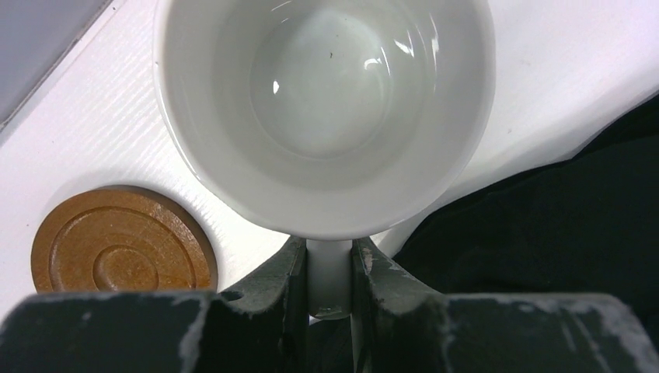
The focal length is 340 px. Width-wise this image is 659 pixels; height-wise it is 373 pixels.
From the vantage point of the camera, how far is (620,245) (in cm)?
17.6

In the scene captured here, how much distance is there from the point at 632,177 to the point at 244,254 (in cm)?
21.5

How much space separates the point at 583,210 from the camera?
0.17 meters

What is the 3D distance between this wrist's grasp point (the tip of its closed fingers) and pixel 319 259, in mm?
50

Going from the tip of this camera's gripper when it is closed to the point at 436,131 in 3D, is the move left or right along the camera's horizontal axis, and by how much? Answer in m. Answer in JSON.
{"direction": "right", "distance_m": 0.034}

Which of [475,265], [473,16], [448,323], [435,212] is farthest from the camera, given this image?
[435,212]

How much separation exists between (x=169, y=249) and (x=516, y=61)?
22.0cm

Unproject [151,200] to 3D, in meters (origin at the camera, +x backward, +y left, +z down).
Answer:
(-0.190, 0.105, 0.008)

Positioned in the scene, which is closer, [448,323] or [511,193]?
[448,323]

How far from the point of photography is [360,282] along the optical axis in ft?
0.28

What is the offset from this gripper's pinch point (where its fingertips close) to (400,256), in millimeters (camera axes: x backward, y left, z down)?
(-34, -38, 19)

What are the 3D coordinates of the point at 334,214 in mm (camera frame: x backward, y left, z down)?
(-100, 0, 8)

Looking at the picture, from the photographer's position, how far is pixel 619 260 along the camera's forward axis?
0.582 ft

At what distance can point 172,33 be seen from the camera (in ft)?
0.30

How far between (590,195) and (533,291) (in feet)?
0.19

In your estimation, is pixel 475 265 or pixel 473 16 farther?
pixel 475 265

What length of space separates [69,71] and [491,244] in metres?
0.24

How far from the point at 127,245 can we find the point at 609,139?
0.28 meters

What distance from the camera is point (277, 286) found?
0.257 feet

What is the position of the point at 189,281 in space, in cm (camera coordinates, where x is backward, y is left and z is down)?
(-20.0, 8.7, 5.6)

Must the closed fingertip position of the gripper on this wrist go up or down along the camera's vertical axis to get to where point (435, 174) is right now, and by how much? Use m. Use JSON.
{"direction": "up", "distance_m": 0.022}

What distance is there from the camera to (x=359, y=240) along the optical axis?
0.12 metres

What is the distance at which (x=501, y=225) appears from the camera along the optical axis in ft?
0.54

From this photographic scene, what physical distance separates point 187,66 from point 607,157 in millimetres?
195

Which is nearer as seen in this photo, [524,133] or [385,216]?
[385,216]

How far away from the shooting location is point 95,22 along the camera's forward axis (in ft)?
0.59

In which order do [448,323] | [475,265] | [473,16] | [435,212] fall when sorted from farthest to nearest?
[435,212] > [475,265] > [473,16] > [448,323]
